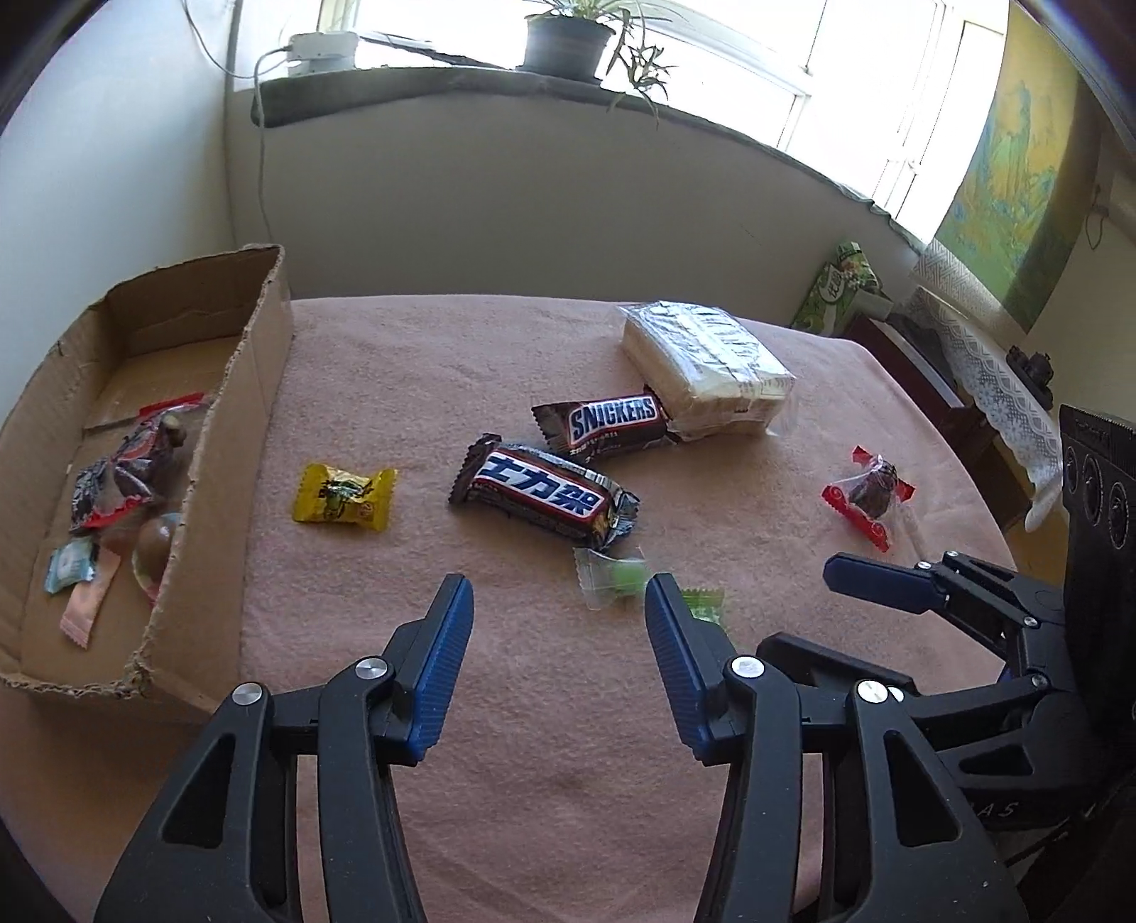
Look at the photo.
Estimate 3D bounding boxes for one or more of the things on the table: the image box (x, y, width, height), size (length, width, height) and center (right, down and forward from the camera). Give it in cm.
snickers bar: [449, 434, 191, 116]; [8.1, 3.2, 1.8]; [-0.9, 1.5, 19.1] cm

